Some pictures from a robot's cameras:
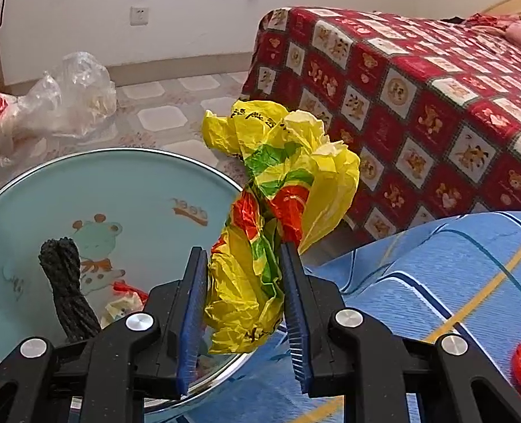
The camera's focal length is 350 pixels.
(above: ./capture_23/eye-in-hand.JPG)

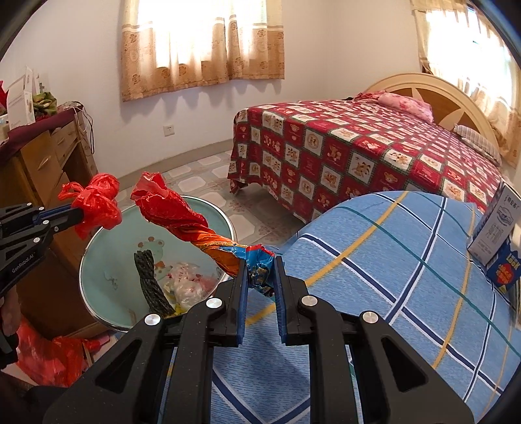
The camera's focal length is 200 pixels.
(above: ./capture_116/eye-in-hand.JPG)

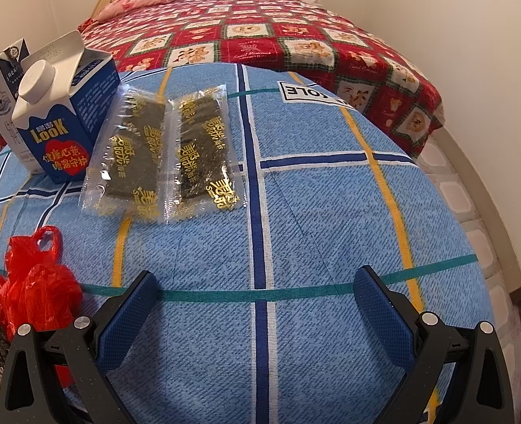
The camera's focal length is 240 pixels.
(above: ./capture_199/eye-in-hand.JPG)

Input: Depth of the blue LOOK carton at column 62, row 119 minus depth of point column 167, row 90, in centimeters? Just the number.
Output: -8.6
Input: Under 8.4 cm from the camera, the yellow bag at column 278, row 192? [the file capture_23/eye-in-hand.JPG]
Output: no
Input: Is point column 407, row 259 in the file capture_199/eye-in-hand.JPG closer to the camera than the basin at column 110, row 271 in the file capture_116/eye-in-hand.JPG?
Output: yes
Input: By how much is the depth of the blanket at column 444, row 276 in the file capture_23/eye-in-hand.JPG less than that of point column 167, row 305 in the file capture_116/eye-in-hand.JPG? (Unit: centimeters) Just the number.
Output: 7.1
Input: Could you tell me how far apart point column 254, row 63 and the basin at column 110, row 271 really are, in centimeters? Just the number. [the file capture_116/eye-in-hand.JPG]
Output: 195.2
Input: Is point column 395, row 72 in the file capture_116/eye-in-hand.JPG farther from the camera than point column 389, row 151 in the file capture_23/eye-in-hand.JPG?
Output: yes
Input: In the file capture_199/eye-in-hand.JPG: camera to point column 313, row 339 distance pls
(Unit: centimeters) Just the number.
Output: 8.9
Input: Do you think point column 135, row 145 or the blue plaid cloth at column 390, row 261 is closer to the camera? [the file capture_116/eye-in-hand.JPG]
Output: blue plaid cloth at column 390, row 261
